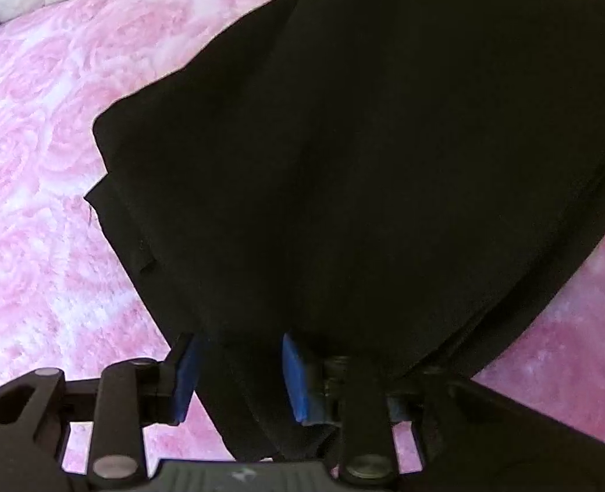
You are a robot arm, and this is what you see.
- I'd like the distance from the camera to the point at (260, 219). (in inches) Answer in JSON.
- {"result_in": 7.3}
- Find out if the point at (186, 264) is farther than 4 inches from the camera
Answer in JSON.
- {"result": true}
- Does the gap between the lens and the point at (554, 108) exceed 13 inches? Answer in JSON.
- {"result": false}
